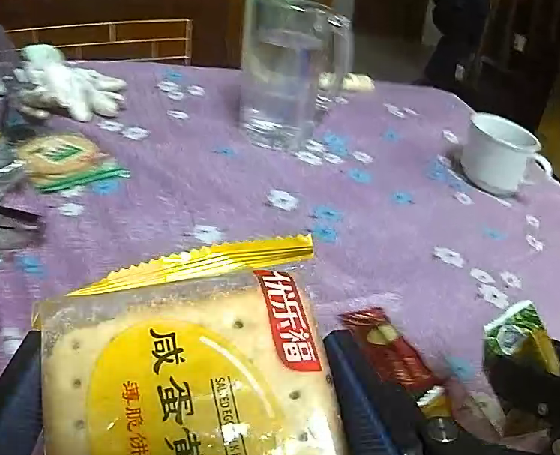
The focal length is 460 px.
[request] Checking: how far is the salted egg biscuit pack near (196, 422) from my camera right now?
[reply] ~8.9 centimetres.
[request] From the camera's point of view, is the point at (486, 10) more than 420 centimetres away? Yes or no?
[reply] No.
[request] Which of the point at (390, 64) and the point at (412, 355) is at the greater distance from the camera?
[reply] The point at (390, 64).
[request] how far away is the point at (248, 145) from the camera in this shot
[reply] ~46.9 centimetres.
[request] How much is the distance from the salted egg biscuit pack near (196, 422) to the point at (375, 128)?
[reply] ~50.9 centimetres.
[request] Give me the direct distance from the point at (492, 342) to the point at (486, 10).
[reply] ~326.8 centimetres.
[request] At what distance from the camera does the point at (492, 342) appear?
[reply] ~19.0 centimetres.
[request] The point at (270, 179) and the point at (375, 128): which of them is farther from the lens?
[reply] The point at (375, 128).
